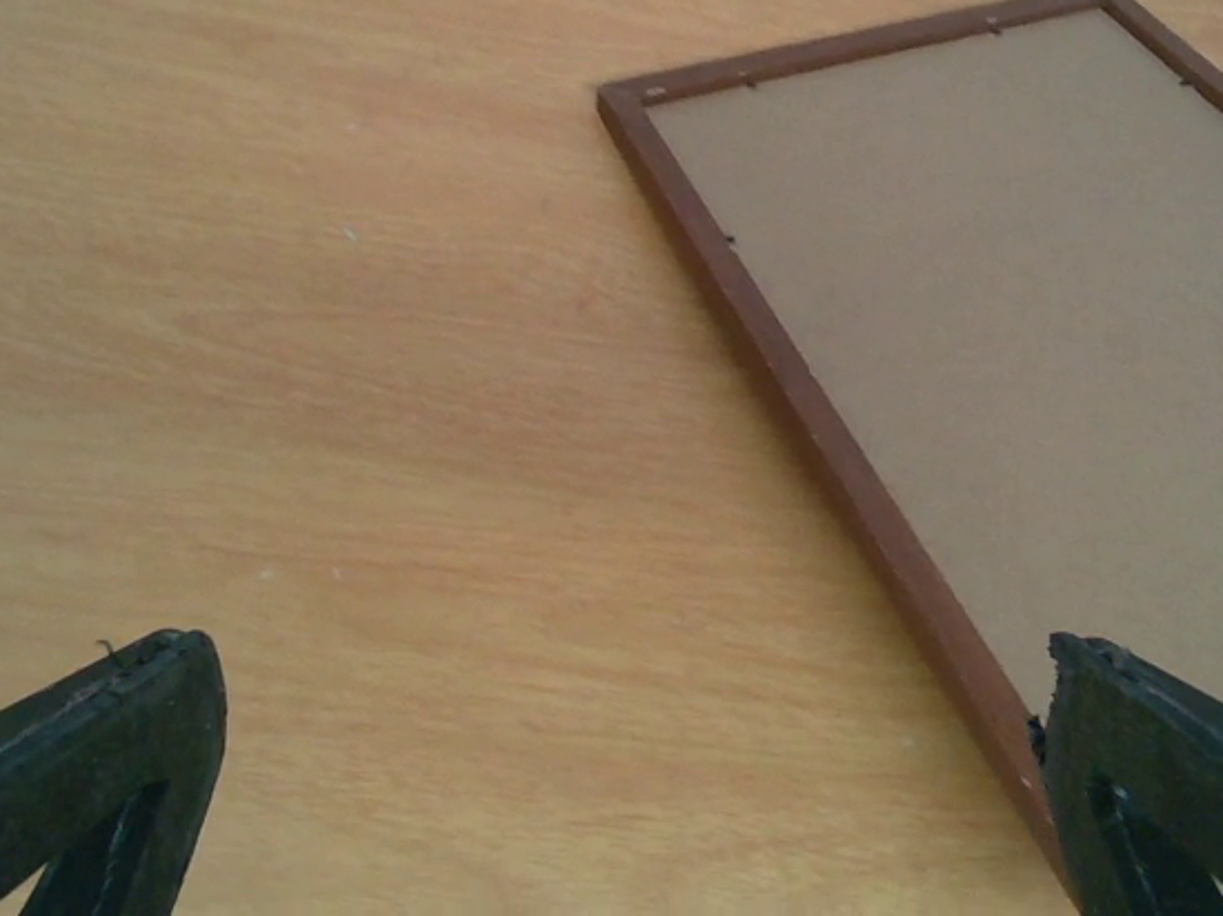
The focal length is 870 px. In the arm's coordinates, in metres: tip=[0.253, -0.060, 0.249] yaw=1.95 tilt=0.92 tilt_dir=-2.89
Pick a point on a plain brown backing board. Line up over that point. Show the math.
Plain brown backing board: at (983, 694)
Where the gripper would land: (522, 768)
Offset right in the image ≈ 0.170 m
Offset up in the image ≈ 0.026 m
Image right, in the arm's axes = (cos(yaw), sin(yaw)) = (cos(1.95), sin(1.95)) = (-0.370, 0.929)
Image up, in the arm's axes = (-sin(yaw), cos(yaw)) = (-0.929, -0.370)
Move = offset right × image right + offset up × image up = 0.170 × (-0.370, 0.929) + 0.026 × (-0.929, -0.370) = (-0.087, 0.148) m
New position = tip + move = (0.253, -0.060) + (-0.087, 0.148) = (0.166, 0.088) m
Length of the move = √((-0.087)² + 0.148²) = 0.172 m
Already lined up (within 0.02 m)? 0.172 ≥ 0.02, so no
